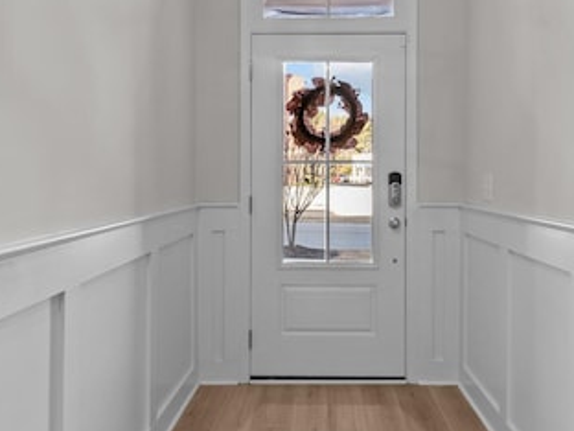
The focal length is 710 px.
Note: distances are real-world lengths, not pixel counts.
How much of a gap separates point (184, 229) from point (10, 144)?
2.08 m

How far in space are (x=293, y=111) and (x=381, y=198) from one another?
0.71 metres

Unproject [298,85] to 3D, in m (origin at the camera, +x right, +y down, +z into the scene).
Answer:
(0.07, -0.75, 4.01)

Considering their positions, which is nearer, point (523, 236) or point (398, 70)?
point (523, 236)

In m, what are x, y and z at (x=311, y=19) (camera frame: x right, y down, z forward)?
(0.14, -1.12, 3.96)

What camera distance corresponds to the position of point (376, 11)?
156 inches

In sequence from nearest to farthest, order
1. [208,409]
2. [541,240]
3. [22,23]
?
[22,23] → [541,240] → [208,409]

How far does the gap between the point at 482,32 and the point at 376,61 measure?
2.25ft

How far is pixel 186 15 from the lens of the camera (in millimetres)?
3702

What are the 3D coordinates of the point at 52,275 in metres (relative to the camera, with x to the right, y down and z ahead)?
(-0.59, 0.15, 1.82)

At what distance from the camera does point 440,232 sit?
3.99m

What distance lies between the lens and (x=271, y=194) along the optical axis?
4.06 meters

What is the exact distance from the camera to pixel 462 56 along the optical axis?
389 centimetres

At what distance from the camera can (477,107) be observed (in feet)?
11.8

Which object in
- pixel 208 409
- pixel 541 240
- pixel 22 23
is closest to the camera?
pixel 22 23

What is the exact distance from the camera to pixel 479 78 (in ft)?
11.6

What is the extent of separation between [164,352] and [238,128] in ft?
4.53

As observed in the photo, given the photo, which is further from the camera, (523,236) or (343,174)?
(343,174)

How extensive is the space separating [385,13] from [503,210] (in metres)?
1.48

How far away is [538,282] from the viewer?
8.53 feet

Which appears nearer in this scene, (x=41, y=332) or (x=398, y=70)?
(x=41, y=332)

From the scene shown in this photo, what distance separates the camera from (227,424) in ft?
11.2

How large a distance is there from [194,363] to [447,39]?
7.48 feet
